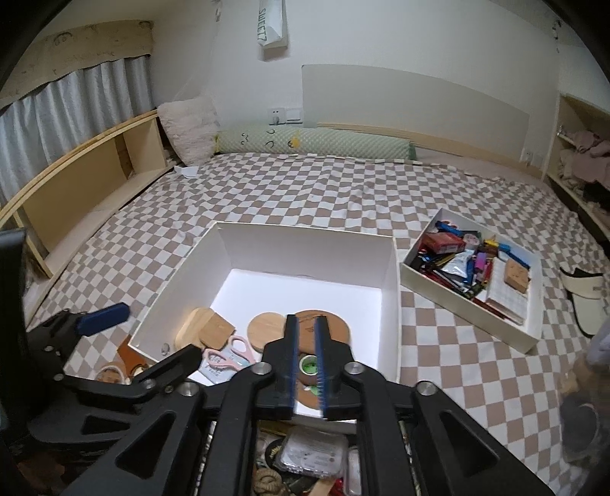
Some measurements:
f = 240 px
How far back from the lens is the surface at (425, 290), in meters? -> 0.383 m.
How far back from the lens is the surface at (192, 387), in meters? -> 0.065 m.
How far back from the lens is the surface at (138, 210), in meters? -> 0.649 m.
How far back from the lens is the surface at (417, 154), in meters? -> 0.898 m.
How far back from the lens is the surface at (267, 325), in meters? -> 0.350 m.
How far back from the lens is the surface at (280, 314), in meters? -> 0.362 m.
